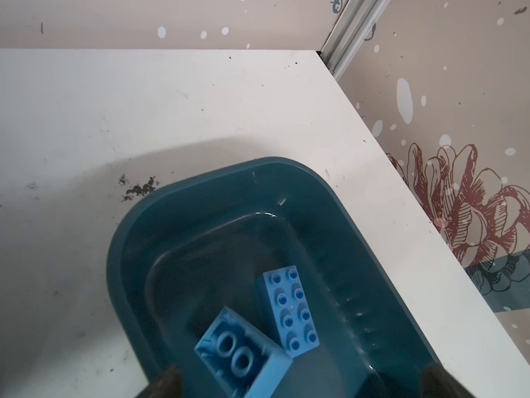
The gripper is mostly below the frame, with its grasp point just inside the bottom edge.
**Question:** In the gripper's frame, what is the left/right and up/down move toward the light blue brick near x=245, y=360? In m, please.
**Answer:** Go 0.033 m left and 0.050 m down.

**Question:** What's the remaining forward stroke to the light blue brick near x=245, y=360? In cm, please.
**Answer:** Around 4.6 cm to go.

